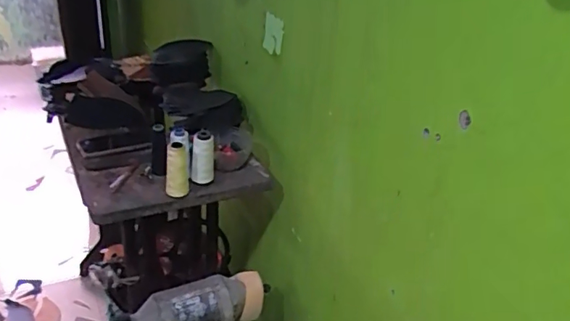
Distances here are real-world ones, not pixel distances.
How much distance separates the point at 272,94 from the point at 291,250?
0.37m

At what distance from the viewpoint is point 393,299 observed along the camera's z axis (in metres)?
0.86

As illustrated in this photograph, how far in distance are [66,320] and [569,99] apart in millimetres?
1623

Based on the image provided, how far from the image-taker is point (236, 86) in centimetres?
137.6

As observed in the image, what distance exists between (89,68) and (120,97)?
4.18 inches

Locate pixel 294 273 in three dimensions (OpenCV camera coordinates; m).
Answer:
(0.021, 0.266, 1.220)

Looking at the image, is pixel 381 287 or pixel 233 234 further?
pixel 233 234

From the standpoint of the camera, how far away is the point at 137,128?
4.141 feet

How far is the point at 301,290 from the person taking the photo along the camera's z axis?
1199 millimetres

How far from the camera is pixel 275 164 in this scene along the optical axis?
49.23 inches

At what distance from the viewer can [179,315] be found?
1.09 metres

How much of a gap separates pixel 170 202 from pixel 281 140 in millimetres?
317

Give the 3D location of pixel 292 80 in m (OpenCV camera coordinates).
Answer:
(0.017, -0.175, 1.143)

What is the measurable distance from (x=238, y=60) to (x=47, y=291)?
1.05 m

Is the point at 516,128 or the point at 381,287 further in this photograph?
the point at 381,287

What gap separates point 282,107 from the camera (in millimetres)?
1205

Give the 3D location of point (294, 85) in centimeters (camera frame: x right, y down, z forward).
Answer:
(2.0, -16.5, 114.2)

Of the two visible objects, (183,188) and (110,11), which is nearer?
(183,188)

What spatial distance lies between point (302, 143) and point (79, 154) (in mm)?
491

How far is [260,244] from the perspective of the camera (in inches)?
51.75

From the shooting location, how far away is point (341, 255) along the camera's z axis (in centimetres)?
101.7

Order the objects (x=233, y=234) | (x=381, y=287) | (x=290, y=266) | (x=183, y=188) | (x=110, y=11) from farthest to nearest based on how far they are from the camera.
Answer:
(x=110, y=11), (x=233, y=234), (x=290, y=266), (x=183, y=188), (x=381, y=287)

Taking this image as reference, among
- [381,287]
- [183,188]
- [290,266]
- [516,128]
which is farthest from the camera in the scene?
[290,266]
